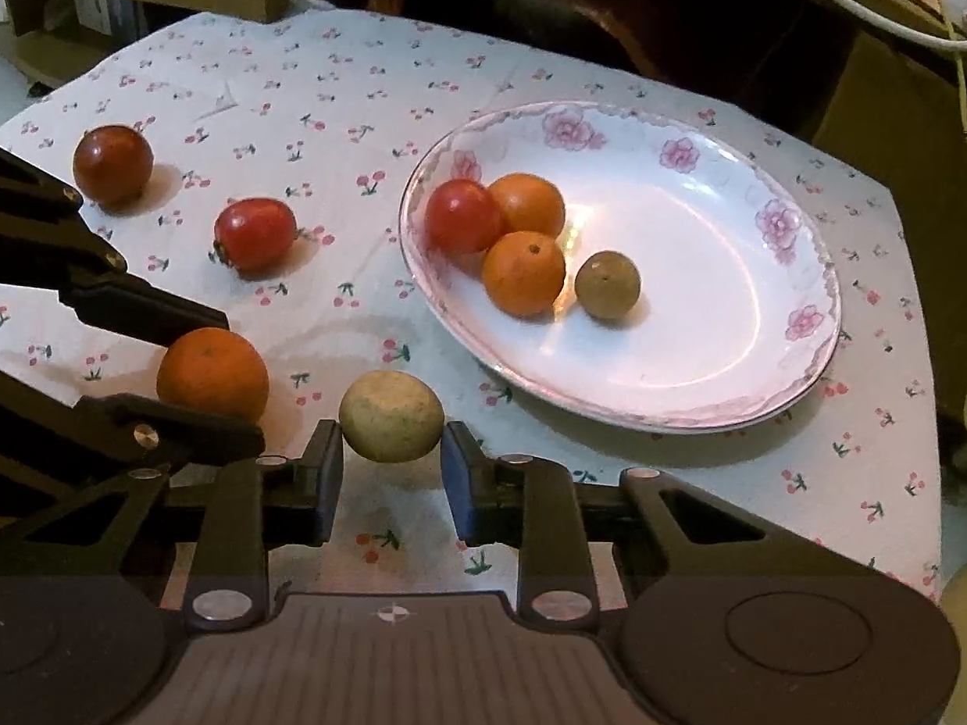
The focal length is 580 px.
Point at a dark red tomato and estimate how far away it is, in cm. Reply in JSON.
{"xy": [255, 233], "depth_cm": 22.4}
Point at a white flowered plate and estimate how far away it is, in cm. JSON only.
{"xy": [733, 328], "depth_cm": 19.9}
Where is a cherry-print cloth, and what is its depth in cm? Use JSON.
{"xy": [315, 109], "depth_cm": 31.8}
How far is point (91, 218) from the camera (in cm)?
26.0
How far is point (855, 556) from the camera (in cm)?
13.9
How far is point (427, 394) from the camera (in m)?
0.146
